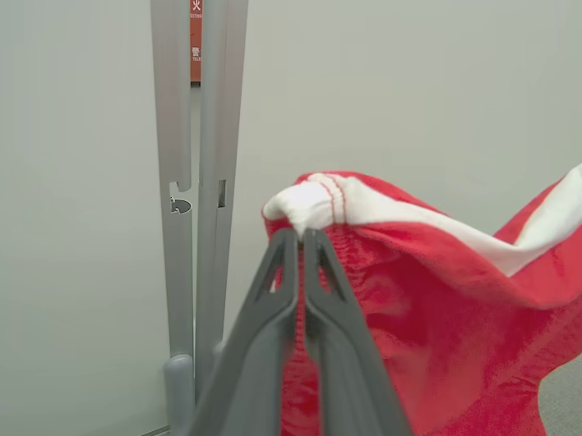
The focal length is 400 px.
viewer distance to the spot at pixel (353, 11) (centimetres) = 38
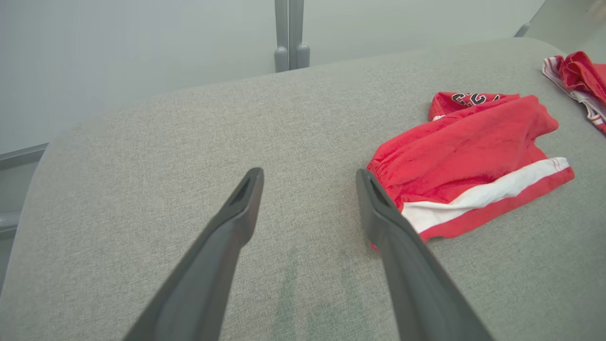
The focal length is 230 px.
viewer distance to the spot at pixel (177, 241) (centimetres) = 24
